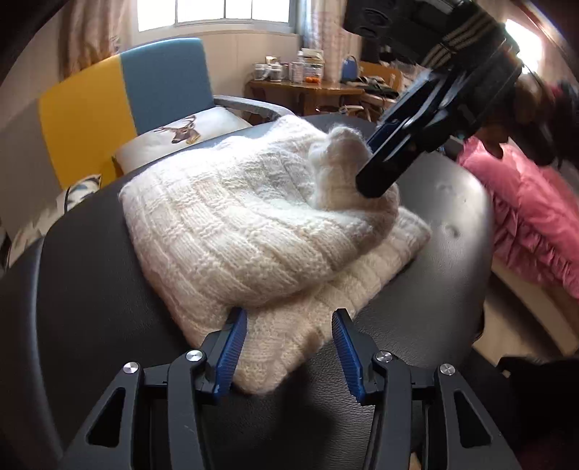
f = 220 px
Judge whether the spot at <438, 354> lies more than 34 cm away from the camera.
no
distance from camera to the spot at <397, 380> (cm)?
The spot at <397, 380> is at a depth of 6.2 cm.
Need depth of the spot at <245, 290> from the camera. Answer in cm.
Measured from the camera, the spot at <245, 290> is 13.0 cm away.
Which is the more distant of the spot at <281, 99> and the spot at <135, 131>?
Of the two, the spot at <281, 99> and the spot at <135, 131>, the farther is the spot at <281, 99>.
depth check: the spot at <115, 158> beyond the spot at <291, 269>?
yes
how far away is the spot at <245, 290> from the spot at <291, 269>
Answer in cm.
A string stretched from the spot at <291, 269> to the spot at <245, 290> would measure 3.0 cm.
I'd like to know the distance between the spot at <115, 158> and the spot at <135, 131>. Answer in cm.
Going straight from the spot at <115, 158> to the spot at <135, 131> covers 13.1 cm.
